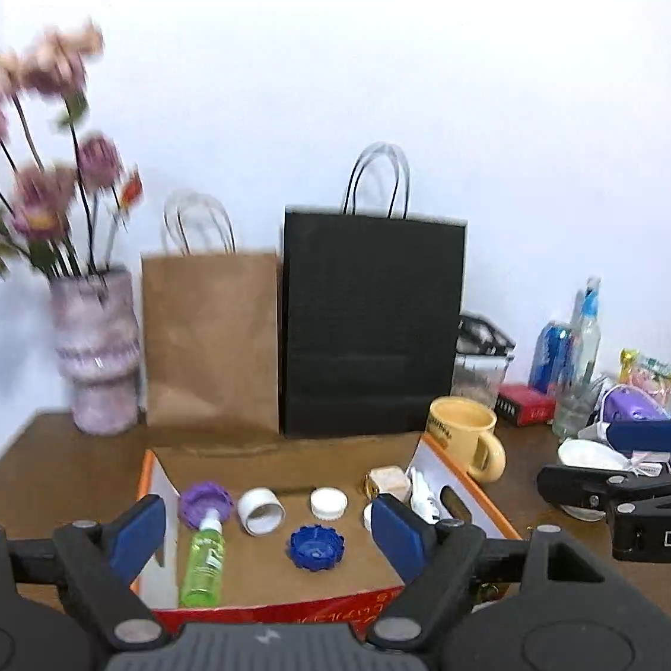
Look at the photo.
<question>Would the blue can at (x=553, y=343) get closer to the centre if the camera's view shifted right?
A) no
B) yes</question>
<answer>B) yes</answer>
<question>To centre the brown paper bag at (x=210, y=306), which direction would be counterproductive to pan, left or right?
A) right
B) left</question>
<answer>A) right</answer>
